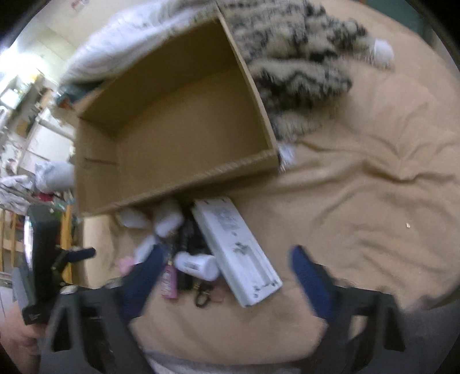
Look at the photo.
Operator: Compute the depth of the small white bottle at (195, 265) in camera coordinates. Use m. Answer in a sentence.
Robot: Measured from the camera, the small white bottle at (195, 265) is 0.169 m away.
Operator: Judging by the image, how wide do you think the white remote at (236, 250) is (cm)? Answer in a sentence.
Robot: The true width of the white remote at (236, 250) is 4.6 cm.
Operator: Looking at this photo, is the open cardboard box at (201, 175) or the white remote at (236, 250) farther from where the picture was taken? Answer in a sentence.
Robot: In terms of distance to the camera, between the open cardboard box at (201, 175) and the white remote at (236, 250) the larger belongs to the white remote.
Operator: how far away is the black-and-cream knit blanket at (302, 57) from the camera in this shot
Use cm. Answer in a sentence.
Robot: The distance from the camera to the black-and-cream knit blanket at (302, 57) is 16.8 cm.
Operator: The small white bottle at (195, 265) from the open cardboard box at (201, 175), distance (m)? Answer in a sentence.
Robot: A straight line from the small white bottle at (195, 265) to the open cardboard box at (201, 175) would be 0.093 m long.
